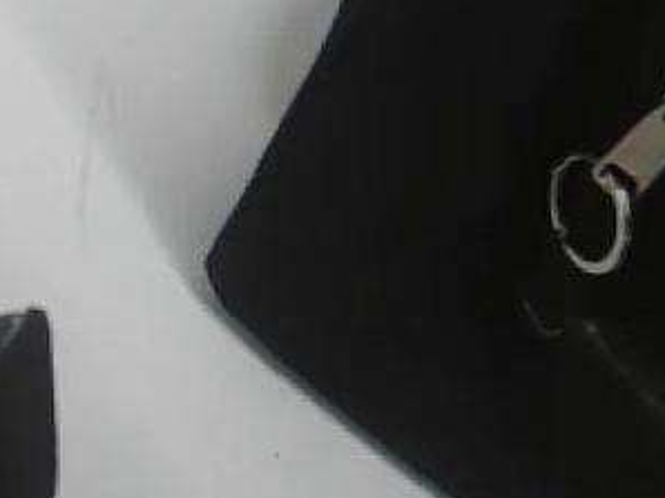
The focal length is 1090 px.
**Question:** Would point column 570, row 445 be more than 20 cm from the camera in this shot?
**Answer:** No.

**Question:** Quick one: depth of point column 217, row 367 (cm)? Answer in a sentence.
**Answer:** The z-distance from the camera to point column 217, row 367 is 24.6 cm.

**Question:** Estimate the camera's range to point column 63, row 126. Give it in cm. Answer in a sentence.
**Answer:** The depth of point column 63, row 126 is 26.4 cm.

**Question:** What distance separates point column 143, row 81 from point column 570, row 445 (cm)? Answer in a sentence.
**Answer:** Point column 143, row 81 and point column 570, row 445 are 18.5 cm apart.

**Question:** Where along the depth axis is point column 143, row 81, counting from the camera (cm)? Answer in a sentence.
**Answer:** In this image, the depth of point column 143, row 81 is roughly 27.4 cm.

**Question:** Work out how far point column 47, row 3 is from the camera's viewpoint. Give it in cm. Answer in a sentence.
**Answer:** Measured from the camera, point column 47, row 3 is 27.8 cm away.

